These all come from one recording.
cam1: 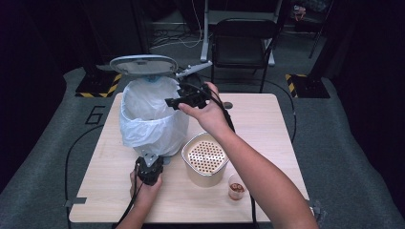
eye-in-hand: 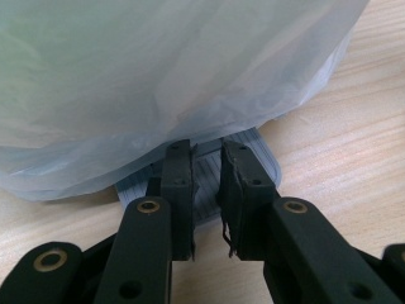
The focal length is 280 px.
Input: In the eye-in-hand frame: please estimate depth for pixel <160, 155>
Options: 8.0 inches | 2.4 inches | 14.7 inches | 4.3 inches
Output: 4.3 inches
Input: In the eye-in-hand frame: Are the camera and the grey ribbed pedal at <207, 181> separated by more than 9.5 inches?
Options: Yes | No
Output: No
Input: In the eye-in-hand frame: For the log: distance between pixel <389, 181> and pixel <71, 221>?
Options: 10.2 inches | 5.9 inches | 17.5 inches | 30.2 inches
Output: 5.9 inches
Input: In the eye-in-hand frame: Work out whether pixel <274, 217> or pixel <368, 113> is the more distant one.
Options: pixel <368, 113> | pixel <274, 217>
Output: pixel <368, 113>
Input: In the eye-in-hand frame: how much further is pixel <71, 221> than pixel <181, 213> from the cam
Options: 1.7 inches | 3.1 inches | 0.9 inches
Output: 1.7 inches
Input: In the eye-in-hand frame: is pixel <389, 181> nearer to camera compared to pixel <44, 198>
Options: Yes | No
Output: No
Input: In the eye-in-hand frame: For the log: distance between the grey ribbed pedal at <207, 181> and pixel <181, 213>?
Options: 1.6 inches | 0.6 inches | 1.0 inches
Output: 1.6 inches
